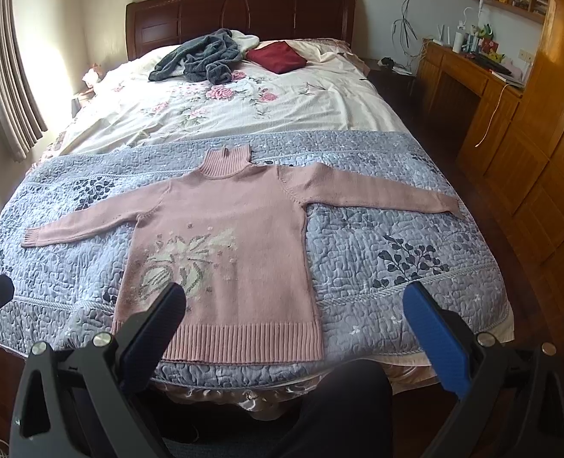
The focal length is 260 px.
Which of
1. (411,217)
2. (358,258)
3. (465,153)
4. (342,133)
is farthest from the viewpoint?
(465,153)

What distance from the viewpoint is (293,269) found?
550 mm

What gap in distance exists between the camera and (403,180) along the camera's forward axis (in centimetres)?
73.9

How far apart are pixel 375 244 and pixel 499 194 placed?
4.580 ft

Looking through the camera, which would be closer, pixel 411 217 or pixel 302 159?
pixel 411 217

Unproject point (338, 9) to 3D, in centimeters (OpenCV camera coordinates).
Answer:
(41.3, -166.5, 145.4)

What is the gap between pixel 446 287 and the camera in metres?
0.494

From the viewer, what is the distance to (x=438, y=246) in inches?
22.53

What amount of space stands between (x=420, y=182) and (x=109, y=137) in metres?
1.234

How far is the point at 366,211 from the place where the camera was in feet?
2.161

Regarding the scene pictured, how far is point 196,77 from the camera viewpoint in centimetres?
125.4

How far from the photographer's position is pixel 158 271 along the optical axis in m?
0.556

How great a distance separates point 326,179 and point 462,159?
5.156 feet

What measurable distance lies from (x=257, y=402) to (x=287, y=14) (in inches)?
86.97

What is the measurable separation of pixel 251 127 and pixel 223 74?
0.552m

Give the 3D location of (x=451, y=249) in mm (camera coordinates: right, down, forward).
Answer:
(425, 59, 562)

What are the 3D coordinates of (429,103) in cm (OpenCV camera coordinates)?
(130.4, -110.3, 187.1)

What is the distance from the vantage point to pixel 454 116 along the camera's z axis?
1.875 meters

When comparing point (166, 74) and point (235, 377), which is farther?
point (166, 74)

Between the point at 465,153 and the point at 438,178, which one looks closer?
the point at 438,178

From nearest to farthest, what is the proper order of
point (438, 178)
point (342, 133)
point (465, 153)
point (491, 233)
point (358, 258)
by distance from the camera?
1. point (358, 258)
2. point (438, 178)
3. point (342, 133)
4. point (491, 233)
5. point (465, 153)

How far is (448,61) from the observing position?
57.69 inches

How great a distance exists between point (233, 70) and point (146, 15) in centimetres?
107.9
